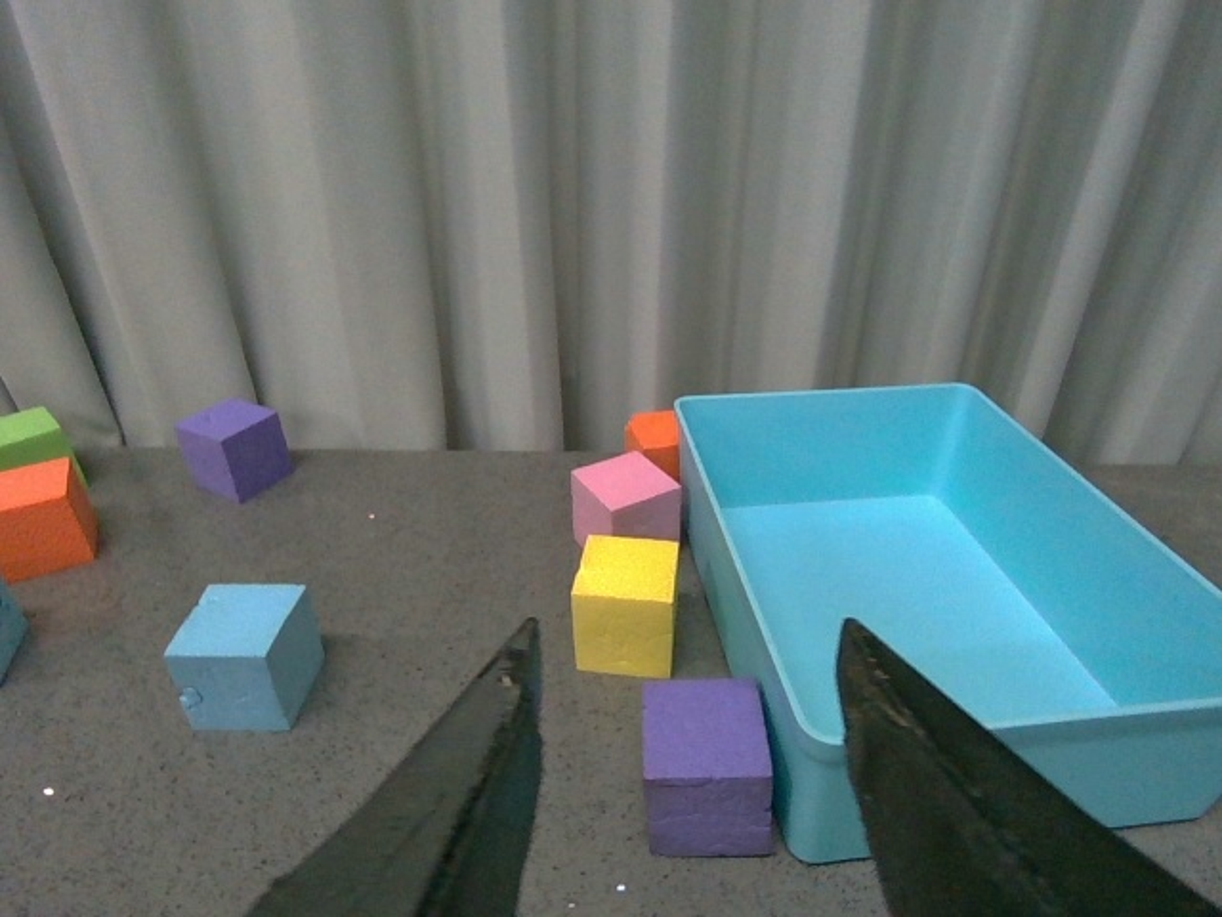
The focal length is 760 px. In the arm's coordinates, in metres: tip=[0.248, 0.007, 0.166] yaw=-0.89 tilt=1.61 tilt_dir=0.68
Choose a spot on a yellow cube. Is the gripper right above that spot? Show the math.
Yellow cube: at (625, 587)
Spot straight below the gripper: below the picture
Error right in the picture ≈ -0.006 m
Error up in the picture ≈ 0.278 m
Picture right, in the arm's axes = (cos(yaw), sin(yaw)) = (cos(-0.89), sin(-0.89)) = (0.629, -0.777)
Picture up, in the arm's axes = (-sin(yaw), cos(yaw)) = (0.777, 0.629)
Move = error right × picture right + error up × picture up = -0.006 × (0.629, -0.777) + 0.278 × (0.777, 0.629) = (0.212, 0.180) m
Target = tip + move = (0.248, 0.007) + (0.212, 0.180) = (0.460, 0.187) m
Distance to move = √(0.212² + 0.180²) = 0.278 m
Lined up (within 0.02 m)? 0.278 ≥ 0.02, so no
